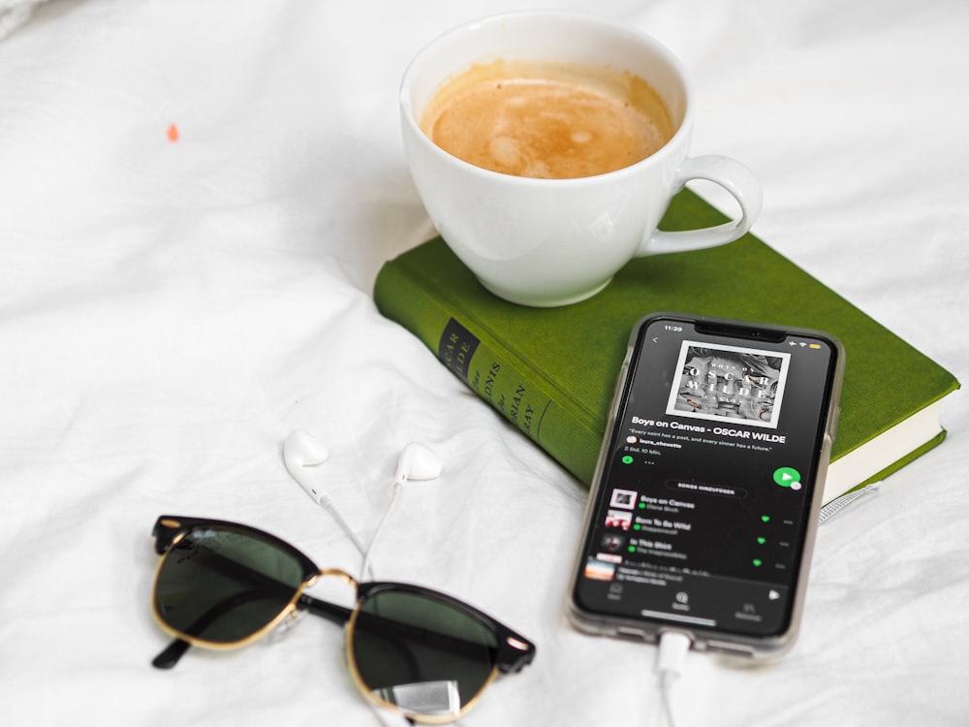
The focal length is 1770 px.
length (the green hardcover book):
22 centimeters.
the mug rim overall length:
11 centimeters.
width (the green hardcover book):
11 centimeters.
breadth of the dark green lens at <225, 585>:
5 centimeters.
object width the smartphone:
8 centimeters.
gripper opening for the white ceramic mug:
11 centimeters.
